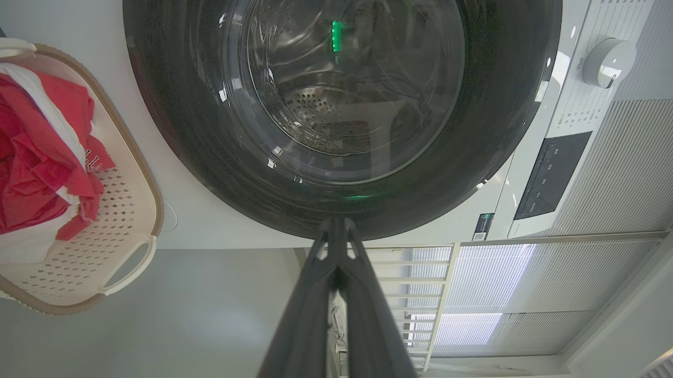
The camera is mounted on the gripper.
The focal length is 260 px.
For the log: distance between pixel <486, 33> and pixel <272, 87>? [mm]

277 mm.

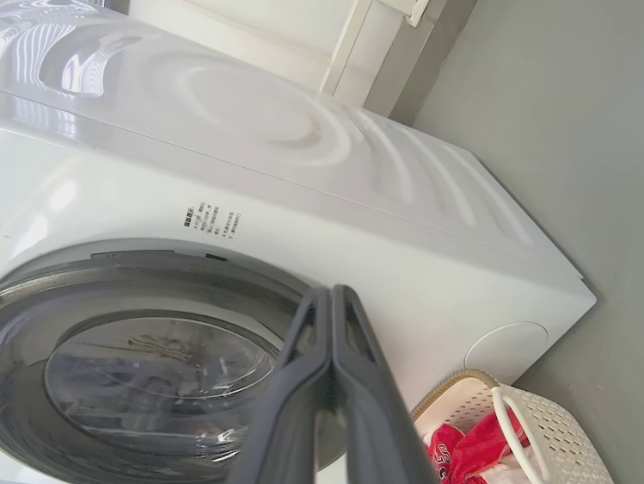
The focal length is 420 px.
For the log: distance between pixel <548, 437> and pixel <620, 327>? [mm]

187 mm.

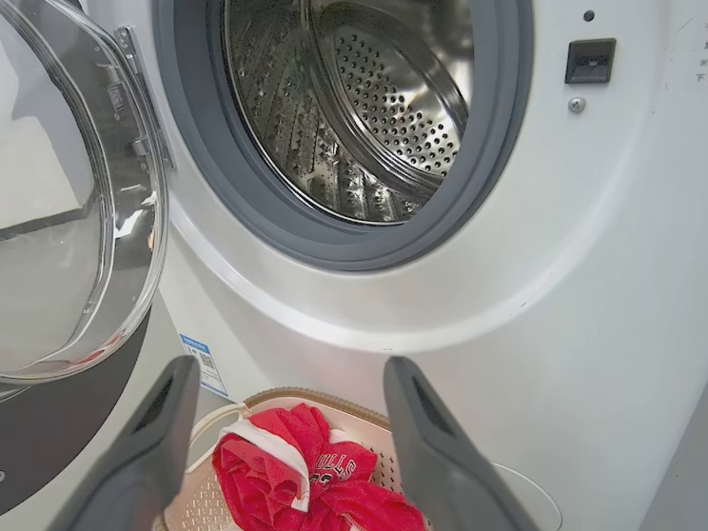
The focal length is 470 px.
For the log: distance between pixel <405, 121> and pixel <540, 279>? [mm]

505 mm.

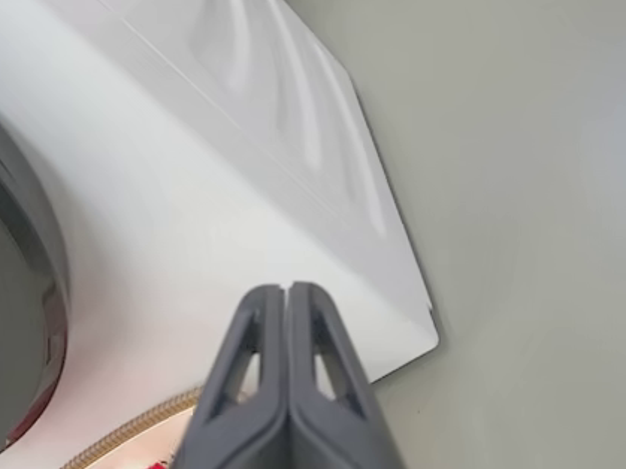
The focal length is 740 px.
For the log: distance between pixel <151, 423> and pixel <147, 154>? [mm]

271 mm.

